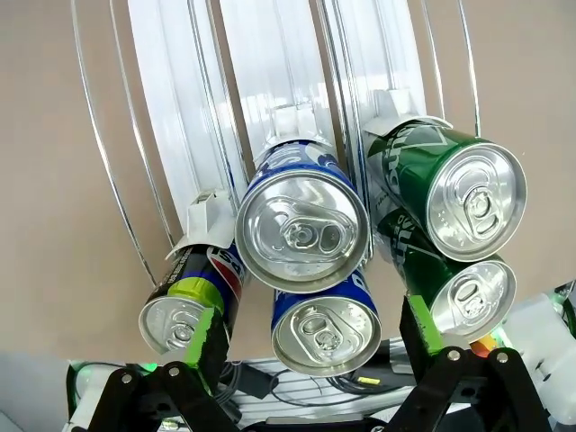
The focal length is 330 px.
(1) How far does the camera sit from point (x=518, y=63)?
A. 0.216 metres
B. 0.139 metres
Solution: A
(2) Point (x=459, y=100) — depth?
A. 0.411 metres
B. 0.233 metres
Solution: B
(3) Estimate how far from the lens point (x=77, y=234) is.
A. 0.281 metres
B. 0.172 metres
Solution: A
